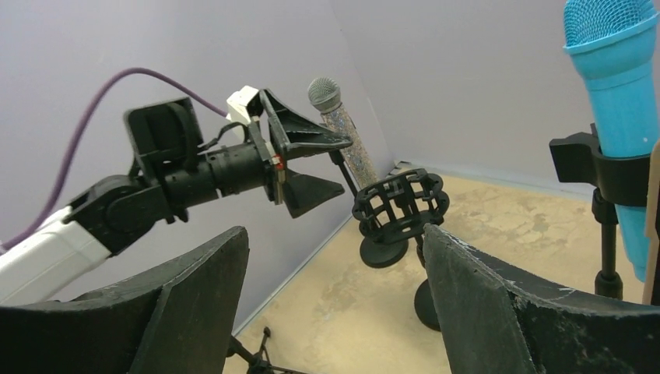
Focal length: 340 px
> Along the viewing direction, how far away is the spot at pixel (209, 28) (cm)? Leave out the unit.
65.0
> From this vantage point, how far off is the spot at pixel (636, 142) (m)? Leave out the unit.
0.229
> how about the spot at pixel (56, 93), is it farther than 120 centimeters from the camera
Nope.
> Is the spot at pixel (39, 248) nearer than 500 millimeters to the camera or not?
Yep.
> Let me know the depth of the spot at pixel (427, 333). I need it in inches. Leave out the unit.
22.0
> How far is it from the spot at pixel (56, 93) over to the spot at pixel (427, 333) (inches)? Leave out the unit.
28.2
